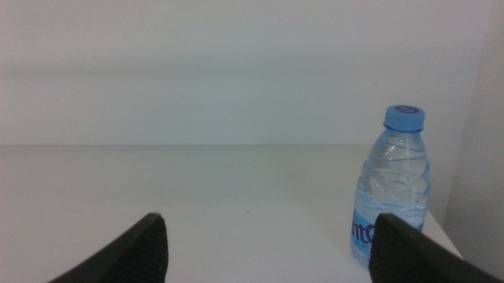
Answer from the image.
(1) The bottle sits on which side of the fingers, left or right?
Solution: right
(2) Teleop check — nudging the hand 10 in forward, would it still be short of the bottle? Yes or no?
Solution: no
